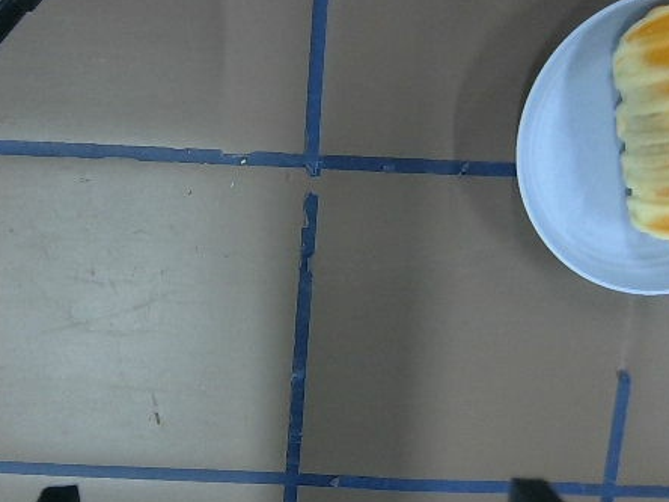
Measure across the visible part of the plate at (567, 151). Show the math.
Actual size ≈ 18.8 cm
Edge pixels: (614, 3), (614, 288)
Apparent size = 288 - 3 = 285 px
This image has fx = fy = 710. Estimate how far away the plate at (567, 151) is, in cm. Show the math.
Depth = focal length × actual size / apparent size = 710 × 18.8 / 285 = 46.8 cm
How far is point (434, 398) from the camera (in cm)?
52.5
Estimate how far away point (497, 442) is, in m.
0.532
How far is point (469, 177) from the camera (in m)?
0.491
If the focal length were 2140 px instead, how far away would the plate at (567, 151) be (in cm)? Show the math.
Depth = focal length × actual size / apparent size = 2140 × 18.8 / 285 = 141.2 cm
